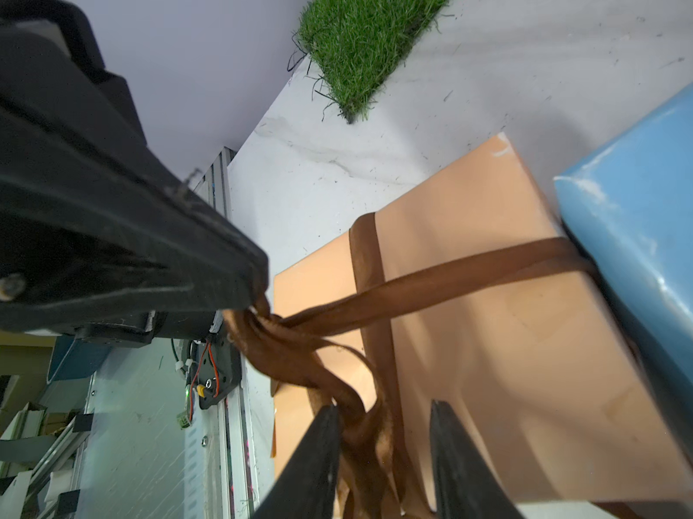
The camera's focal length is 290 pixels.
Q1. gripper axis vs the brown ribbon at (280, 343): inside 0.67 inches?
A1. no

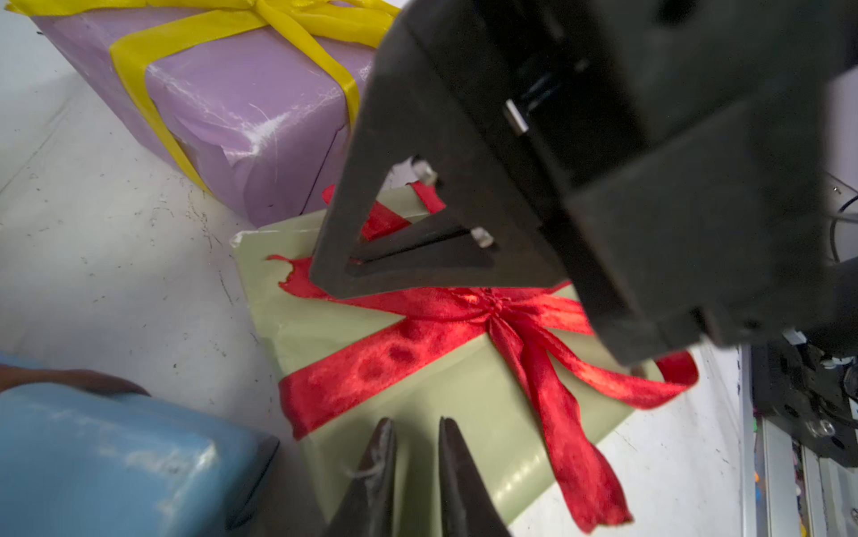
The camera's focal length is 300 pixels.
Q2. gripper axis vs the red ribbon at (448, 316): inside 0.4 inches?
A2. no

